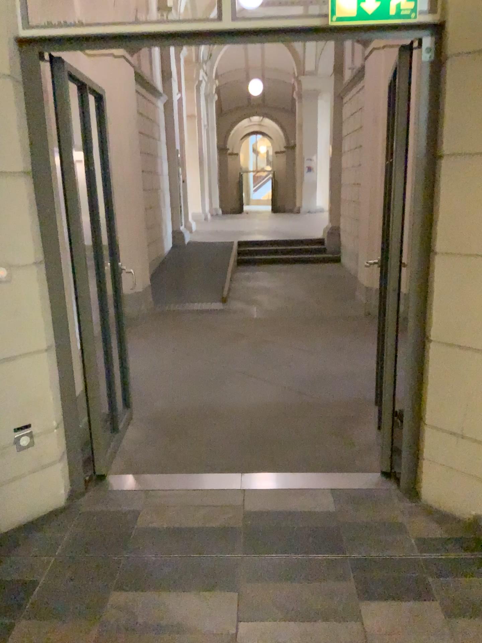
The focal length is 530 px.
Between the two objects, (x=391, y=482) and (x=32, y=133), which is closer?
(x=32, y=133)

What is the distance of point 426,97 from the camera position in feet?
7.47

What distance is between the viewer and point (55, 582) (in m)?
2.15

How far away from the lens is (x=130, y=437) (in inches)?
134

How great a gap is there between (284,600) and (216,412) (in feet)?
5.91

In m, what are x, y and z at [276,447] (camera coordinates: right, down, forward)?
(0.22, 0.80, 3.21)

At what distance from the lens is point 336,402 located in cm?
384

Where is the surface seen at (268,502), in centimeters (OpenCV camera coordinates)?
(14, 93, 265)

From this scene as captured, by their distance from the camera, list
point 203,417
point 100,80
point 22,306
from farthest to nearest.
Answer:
point 100,80, point 203,417, point 22,306

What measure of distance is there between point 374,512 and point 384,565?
36 cm

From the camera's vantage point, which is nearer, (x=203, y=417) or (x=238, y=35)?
(x=238, y=35)

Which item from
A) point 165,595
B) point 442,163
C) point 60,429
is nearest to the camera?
point 165,595

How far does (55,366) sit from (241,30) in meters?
1.75

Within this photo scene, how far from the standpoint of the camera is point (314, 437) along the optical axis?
3322 millimetres

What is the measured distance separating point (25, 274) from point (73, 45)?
1047mm

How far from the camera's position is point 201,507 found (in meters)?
2.63

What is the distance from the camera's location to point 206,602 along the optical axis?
2.03 meters

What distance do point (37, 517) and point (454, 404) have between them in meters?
2.02

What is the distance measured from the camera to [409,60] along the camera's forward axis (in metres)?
2.33

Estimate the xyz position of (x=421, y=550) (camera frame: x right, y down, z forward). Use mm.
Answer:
(778, 1007, 2285)

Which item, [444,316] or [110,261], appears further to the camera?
[110,261]

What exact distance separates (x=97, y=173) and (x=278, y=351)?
2.51 meters

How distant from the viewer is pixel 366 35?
2252 millimetres
